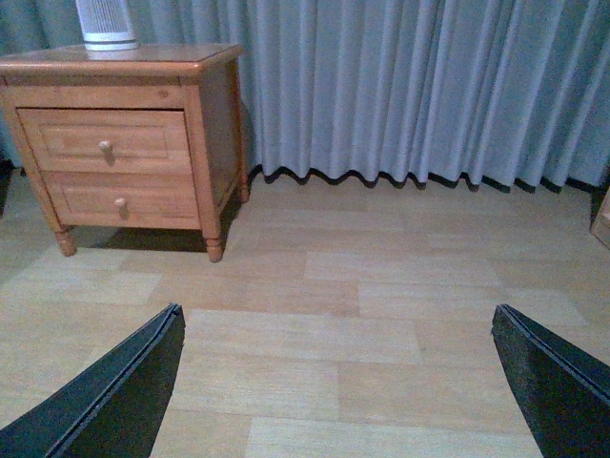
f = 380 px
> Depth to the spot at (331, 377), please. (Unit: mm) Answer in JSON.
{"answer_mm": 721}
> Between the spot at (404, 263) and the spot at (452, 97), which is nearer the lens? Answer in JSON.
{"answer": "spot at (404, 263)"}
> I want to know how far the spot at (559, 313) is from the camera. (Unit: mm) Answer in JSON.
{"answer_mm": 888}
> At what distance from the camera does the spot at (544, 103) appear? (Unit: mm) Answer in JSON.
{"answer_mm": 1184}
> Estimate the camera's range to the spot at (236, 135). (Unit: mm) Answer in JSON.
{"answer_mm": 1146}
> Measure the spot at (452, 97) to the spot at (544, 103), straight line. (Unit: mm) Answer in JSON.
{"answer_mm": 285}
